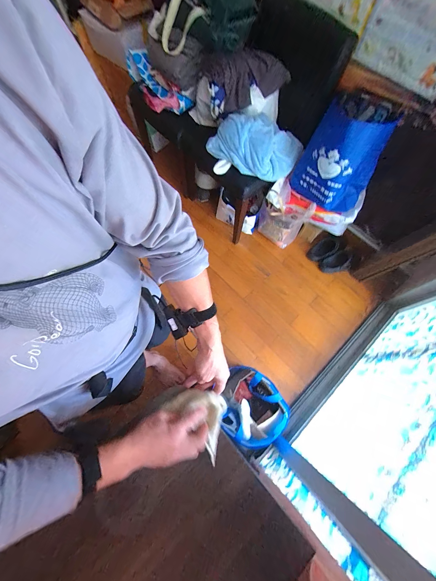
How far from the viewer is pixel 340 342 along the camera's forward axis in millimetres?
1344

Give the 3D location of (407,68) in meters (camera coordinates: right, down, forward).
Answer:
(0.765, -0.896, 0.939)

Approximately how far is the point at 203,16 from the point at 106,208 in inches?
53.85

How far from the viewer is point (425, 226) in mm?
1230

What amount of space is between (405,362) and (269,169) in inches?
39.31

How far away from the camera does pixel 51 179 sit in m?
0.186

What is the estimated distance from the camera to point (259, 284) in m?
1.470

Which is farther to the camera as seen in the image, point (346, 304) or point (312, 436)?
point (346, 304)

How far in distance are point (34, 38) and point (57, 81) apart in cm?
2.1

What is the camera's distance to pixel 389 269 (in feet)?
4.389

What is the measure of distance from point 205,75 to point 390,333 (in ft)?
5.152

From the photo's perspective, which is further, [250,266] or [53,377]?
[250,266]

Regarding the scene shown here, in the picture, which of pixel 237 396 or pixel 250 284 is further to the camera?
pixel 250 284

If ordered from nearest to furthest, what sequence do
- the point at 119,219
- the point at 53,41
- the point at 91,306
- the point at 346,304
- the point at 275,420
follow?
the point at 53,41, the point at 119,219, the point at 91,306, the point at 275,420, the point at 346,304

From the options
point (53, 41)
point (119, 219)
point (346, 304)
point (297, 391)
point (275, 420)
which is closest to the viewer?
point (53, 41)

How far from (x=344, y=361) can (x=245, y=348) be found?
569 mm

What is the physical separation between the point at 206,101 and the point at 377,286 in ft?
4.594

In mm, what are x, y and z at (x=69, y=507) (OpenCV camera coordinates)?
(-212, 311, 333)

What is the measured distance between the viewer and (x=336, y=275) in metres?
1.499

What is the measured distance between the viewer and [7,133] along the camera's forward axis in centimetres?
15.4

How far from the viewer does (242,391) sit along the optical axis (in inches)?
45.63

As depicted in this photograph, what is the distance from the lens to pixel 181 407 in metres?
0.507

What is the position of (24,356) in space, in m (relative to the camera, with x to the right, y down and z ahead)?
(-0.199, 0.068, 0.239)
